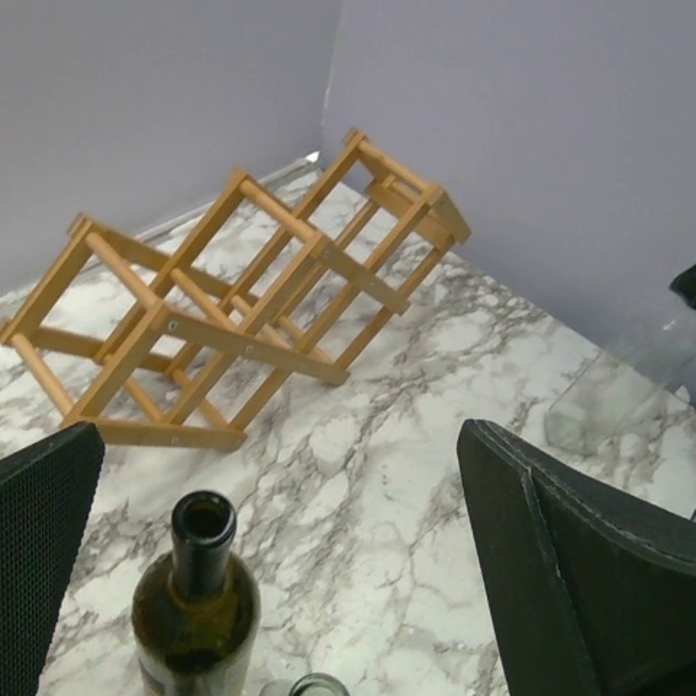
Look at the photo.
(1) How far is the fingertip position from the dark bottle (meters)? Tell me briefly.
Solution: From the fingertips, the distance to the dark bottle comes to 0.218m.
